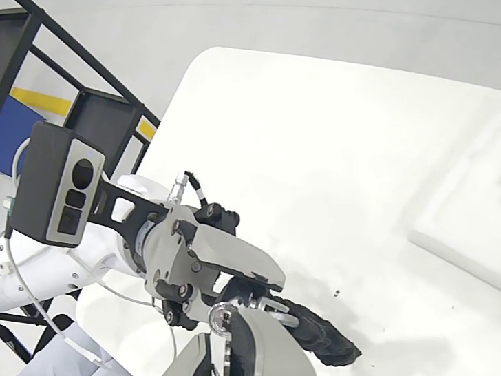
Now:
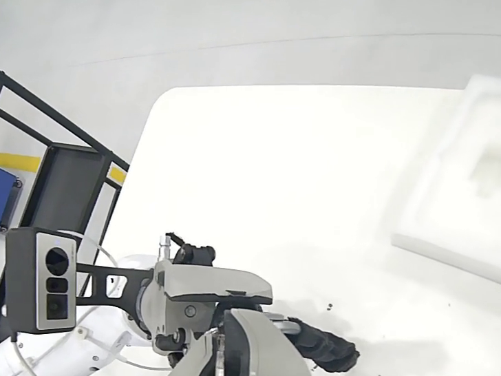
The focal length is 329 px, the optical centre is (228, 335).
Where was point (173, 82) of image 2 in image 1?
[215, 38]
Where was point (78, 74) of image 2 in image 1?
[119, 18]
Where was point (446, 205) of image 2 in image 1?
[468, 208]
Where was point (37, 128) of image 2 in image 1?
[71, 71]
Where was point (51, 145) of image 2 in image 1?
[83, 90]
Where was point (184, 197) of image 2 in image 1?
[210, 163]
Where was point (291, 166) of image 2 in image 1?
[321, 147]
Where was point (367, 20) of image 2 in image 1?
out of view
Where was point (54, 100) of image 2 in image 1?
[90, 42]
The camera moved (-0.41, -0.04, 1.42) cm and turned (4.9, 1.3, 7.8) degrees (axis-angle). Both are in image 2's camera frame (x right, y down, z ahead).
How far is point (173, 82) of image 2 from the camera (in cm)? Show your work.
Match in image 1: (215, 38)
Lens distortion: too large to triangulate
Estimated depth ≈ 157.2 cm
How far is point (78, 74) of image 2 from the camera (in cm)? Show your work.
Match in image 1: (119, 18)
Lens distortion: too large to triangulate
Estimated depth ≈ 201.0 cm
